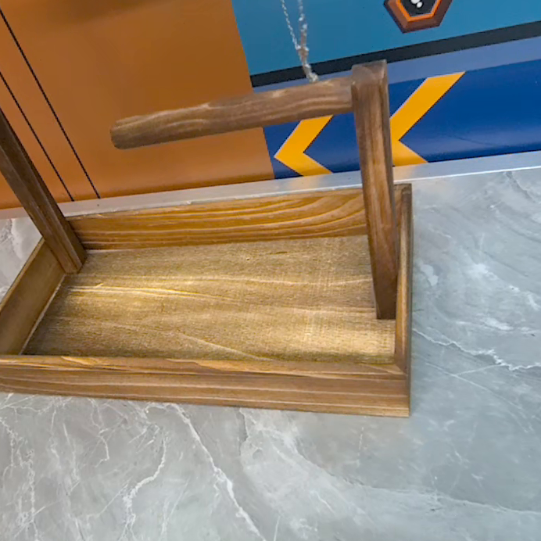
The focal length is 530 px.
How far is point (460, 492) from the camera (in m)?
0.26
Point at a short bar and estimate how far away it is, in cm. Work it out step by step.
Pixel: (228, 110)
Edges: (111, 138), (350, 93)
Span in pixels = √((350 − 111)² + (138 − 93)²) = 243 px
Actual span ≈ 12.9 cm
Depth = focal length × actual span ÷ span in pixels = 530 × 12.9 ÷ 243 = 28.1 cm
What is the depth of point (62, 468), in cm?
34.2
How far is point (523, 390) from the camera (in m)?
0.28
